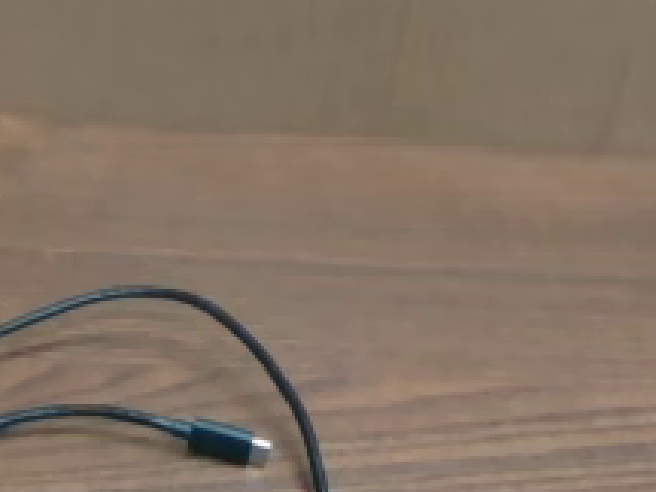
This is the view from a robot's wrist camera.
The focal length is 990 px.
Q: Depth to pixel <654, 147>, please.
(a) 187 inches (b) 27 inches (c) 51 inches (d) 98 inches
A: b
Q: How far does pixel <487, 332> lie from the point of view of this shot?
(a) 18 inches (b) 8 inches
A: a
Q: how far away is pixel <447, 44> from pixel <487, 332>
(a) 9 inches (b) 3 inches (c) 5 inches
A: a
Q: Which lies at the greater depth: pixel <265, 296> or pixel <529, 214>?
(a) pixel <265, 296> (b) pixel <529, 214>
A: b
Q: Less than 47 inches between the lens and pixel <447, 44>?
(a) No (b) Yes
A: b
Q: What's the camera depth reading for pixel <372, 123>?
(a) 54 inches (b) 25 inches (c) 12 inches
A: b
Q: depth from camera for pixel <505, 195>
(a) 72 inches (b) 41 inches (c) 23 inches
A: c
